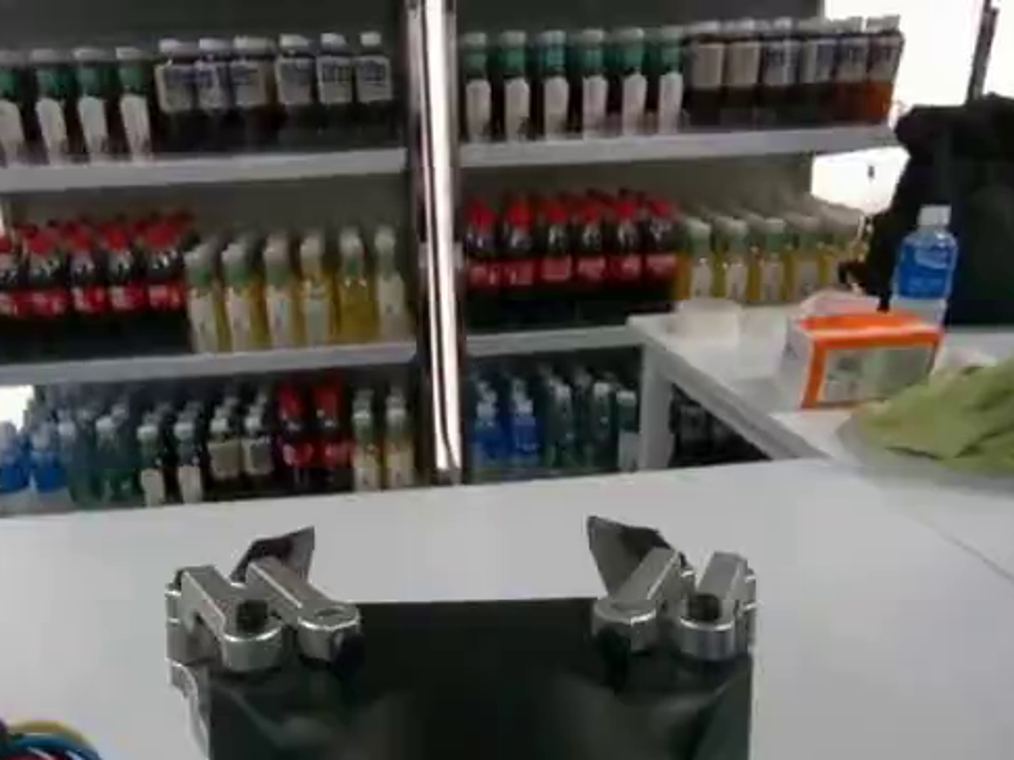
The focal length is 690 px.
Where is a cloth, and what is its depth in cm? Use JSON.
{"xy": [969, 419], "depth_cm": 64.4}
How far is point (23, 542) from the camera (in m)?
0.58
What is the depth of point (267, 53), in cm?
124.1
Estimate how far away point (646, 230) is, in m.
1.36
